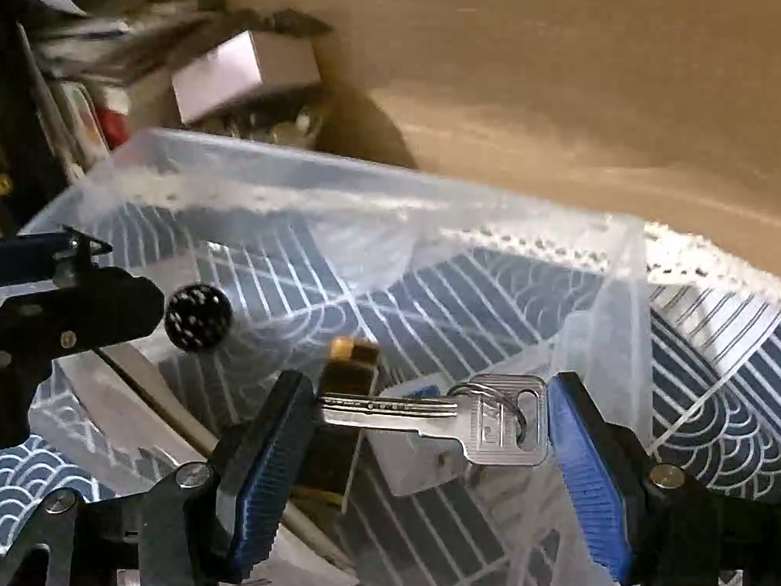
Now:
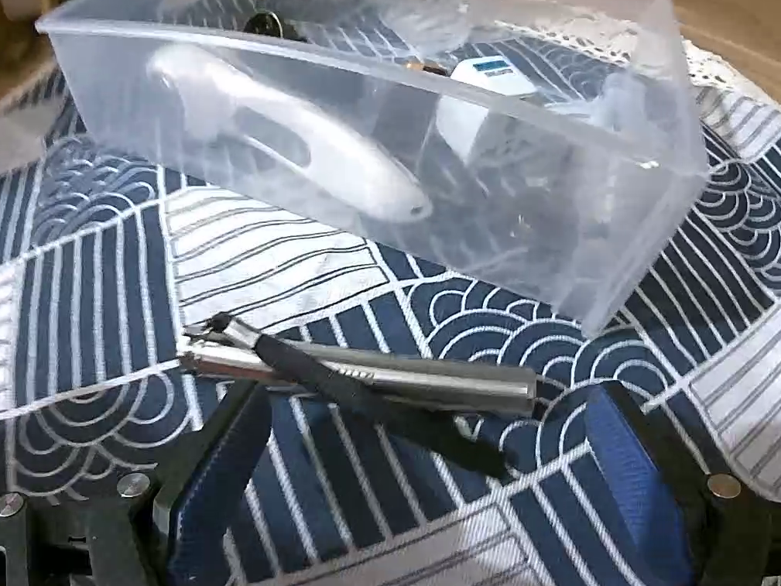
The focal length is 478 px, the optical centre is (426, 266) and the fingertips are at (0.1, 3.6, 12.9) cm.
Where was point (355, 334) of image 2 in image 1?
out of view
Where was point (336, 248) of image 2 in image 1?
out of view
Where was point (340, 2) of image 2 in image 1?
[264, 218]
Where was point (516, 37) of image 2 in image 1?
[465, 251]
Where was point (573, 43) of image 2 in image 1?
[530, 248]
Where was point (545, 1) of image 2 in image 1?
[494, 207]
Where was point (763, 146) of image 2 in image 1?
[746, 351]
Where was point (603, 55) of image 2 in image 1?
[565, 259]
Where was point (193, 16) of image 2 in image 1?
[114, 224]
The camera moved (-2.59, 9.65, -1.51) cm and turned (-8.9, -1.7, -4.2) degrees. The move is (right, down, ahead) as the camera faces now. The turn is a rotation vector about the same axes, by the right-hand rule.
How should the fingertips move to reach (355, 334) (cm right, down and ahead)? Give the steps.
In image 1: out of view, so can't triangulate
Estimated depth: about 14.5 cm
Right of the camera = (x - centre x) * depth / focal length = (355 - 426) * 14.5 / 478 = -2.2 cm
Down from the camera = (y - centre y) * depth / focal length = (334 - 266) * 14.5 / 478 = 2.1 cm
Offset = (right, down, depth) - fingertips = (-2.2, 2.1, 14.5) - (0.1, 3.6, 12.9) = (-2.3, -1.5, 1.6) cm
Is that point where the fingertips would close? no
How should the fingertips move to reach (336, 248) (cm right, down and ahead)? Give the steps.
In image 1: out of view, so can't triangulate
Estimated depth: about 16.2 cm
Right of the camera = (x - centre x) * depth / focal length = (336 - 426) * 16.2 / 478 = -3.1 cm
Down from the camera = (y - centre y) * depth / focal length = (248 - 266) * 16.2 / 478 = -0.6 cm
Offset = (right, down, depth) - fingertips = (-3.1, -0.6, 16.2) - (0.1, 3.6, 12.9) = (-3.2, -4.2, 3.3) cm
Is that point where the fingertips would close? no
